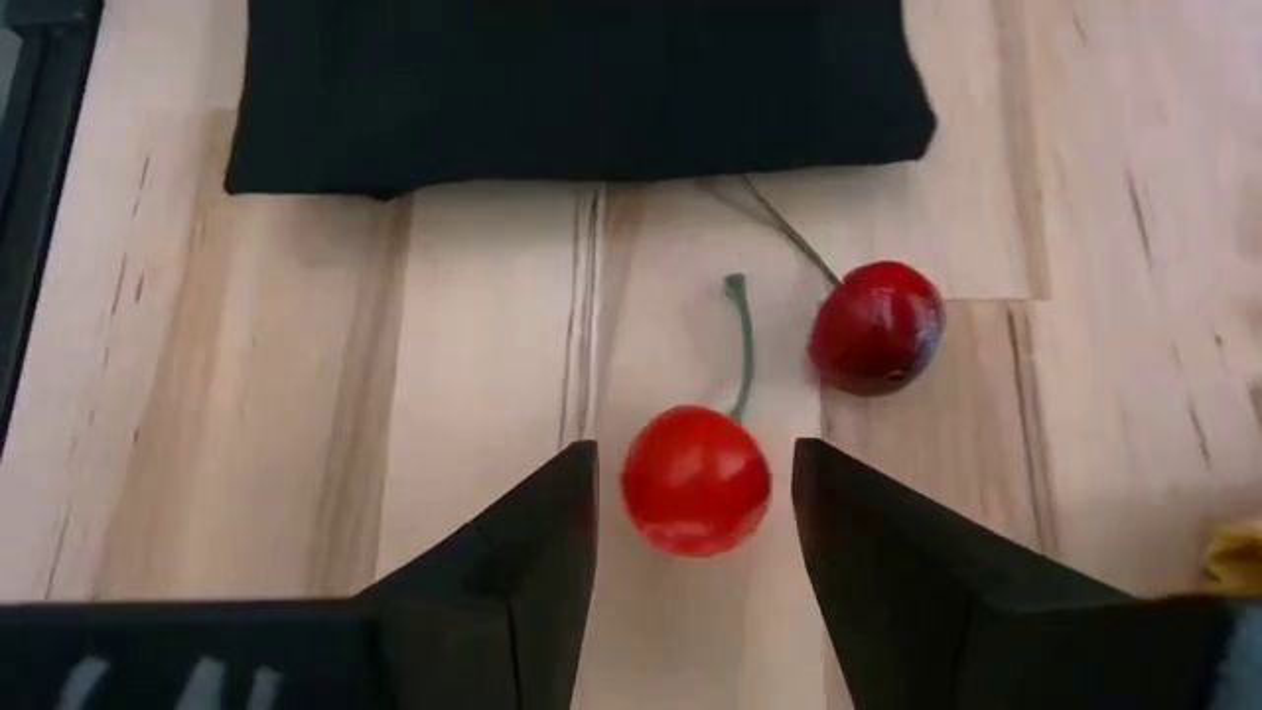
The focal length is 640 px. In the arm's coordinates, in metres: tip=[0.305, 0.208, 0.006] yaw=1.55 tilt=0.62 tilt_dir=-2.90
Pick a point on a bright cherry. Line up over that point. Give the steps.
Bright cherry: at (695, 480)
Where the gripper would land: (705, 466)
Offset right in the picture ≈ -0.001 m
Offset up in the picture ≈ -0.003 m
Picture right, in the arm's axes = (cos(yaw), sin(yaw)) = (cos(1.55), sin(1.55)) = (0.021, 1.000)
Picture up, in the arm's axes = (-sin(yaw), cos(yaw)) = (-1.000, 0.021)
Move = offset right × picture right + offset up × picture up = -0.001 × (0.021, 1.000) + (-0.003) × (-1.000, 0.021) = (0.003, -0.001) m
New position = tip + move = (0.305, 0.208) + (0.003, -0.001) = (0.308, 0.207) m
Distance to move = √(0.003² + (-0.001)²) = 0.003 m
Lined up before the move (within 0.02 m)? 0.003 < 0.02, so yes
